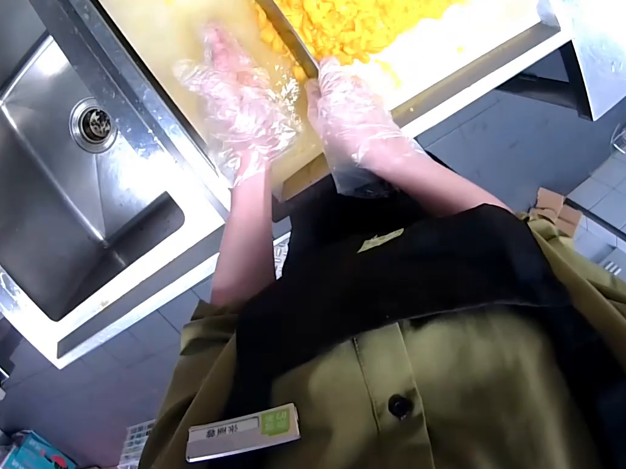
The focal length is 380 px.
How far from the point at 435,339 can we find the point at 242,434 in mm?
124

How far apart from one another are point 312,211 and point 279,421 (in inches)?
10.97

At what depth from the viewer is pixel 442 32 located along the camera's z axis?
1.226ft

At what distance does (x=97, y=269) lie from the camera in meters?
0.69

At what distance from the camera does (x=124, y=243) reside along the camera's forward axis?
0.76m

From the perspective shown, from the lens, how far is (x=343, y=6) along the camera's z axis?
13.75 inches

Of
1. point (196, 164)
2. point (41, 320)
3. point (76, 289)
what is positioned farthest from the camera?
point (76, 289)

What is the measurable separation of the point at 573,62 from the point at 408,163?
37.0 cm

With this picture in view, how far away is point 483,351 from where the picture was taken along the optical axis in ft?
0.63

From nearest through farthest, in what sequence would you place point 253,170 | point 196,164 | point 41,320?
point 253,170 < point 196,164 < point 41,320

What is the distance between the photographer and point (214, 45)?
31.4 centimetres

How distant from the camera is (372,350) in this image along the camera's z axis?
0.691 feet

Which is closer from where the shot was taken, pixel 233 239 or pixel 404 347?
pixel 404 347

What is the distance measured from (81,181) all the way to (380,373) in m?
0.73

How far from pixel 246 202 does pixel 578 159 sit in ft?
5.63

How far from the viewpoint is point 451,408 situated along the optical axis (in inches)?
7.23

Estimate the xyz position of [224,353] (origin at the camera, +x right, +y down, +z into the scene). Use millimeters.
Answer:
(-63, 88, 259)

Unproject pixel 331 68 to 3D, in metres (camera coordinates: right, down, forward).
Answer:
(0.018, -0.157, 0.334)

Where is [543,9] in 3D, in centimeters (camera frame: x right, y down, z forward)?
(31.9, -29.6, 37.1)

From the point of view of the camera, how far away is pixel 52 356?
52.6cm

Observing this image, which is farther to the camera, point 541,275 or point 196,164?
point 196,164

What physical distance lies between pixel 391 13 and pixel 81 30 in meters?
0.36
